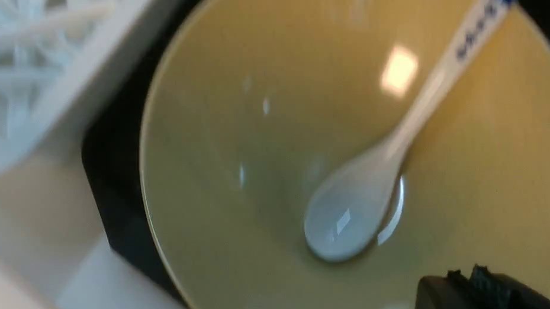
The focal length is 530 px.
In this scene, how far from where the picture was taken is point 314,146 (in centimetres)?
34.9

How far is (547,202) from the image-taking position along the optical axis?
10.28 inches

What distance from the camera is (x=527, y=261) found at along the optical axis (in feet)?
0.849

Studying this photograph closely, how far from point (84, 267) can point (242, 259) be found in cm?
11.4

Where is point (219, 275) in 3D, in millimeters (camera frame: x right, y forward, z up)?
(-29, 275, -63)

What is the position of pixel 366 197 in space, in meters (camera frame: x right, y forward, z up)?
(0.057, 0.331, -0.027)

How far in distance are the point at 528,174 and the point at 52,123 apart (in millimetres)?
254

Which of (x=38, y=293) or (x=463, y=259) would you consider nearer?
(x=38, y=293)

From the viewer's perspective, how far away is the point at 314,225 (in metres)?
0.329

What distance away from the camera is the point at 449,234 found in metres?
0.302

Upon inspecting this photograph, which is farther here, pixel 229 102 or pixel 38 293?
pixel 229 102

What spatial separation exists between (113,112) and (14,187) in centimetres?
8.4

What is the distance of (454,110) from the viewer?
0.314 metres

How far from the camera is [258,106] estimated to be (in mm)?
342

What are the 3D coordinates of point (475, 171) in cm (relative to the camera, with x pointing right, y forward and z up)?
(11.1, 30.0, -1.0)

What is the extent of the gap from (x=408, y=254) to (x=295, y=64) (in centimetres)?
13.8

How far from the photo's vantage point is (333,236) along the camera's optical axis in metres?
0.325

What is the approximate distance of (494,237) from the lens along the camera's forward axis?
27.9 centimetres

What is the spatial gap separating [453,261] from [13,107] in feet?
0.932

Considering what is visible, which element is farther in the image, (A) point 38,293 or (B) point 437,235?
(B) point 437,235
